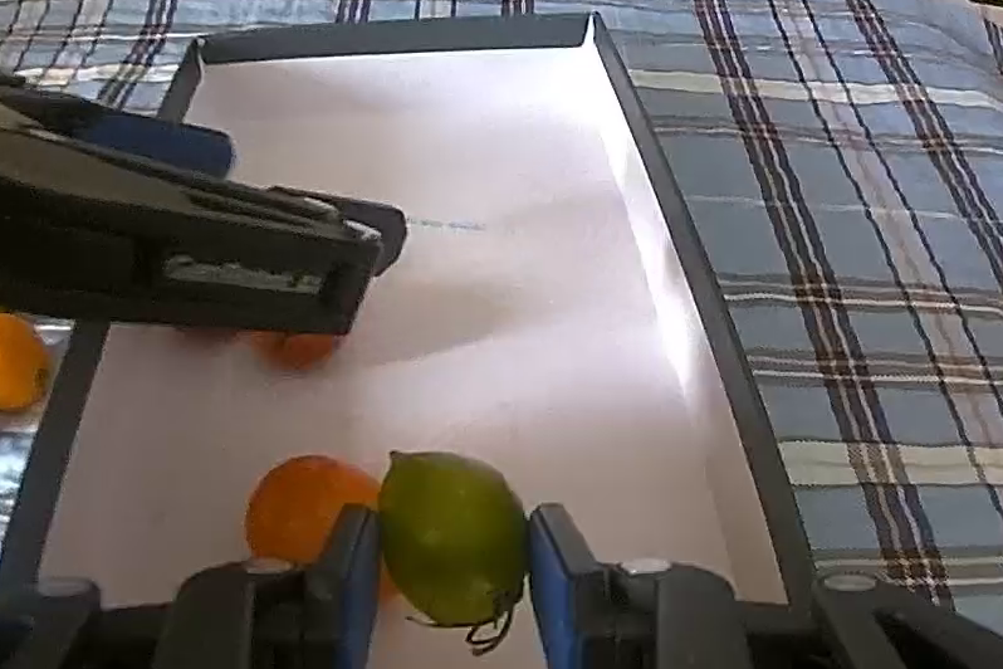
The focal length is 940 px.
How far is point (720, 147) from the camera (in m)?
0.368
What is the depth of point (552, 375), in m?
0.275
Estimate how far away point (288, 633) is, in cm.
9.0
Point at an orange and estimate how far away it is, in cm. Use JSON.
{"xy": [3, 350], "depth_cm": 26.4}
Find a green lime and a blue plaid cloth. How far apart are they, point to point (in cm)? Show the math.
Green lime: at (449, 514), depth ≈ 13.5 cm
Blue plaid cloth: at (1001, 424), depth ≈ 25.4 cm
Offset across the image ≈ 17.3 cm
Depth offset = 25.4 - 13.5 = 11.9 cm
Distance = √(offset across the image² + depth offset²) = √(17.3² + 11.9²) = 21.0 cm
